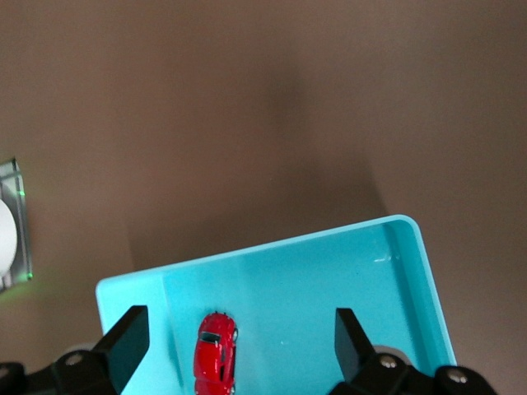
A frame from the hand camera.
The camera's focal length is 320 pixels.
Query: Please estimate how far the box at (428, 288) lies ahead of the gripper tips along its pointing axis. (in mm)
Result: about 87 millimeters
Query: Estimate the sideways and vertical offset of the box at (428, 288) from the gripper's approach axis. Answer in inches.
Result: 5.6 inches right, 0.9 inches down
